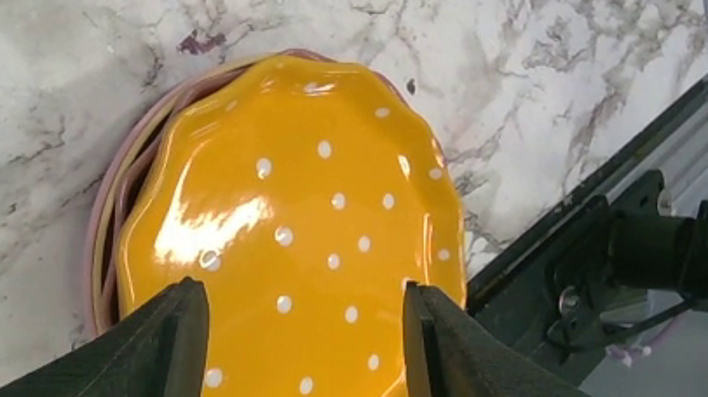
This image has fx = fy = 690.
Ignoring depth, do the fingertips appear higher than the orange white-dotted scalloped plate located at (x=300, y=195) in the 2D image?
no
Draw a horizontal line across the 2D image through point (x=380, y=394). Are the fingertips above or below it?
above
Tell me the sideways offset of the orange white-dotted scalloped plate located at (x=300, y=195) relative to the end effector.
left by 0.9 cm
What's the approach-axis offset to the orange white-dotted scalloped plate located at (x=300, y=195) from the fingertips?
~12.3 cm
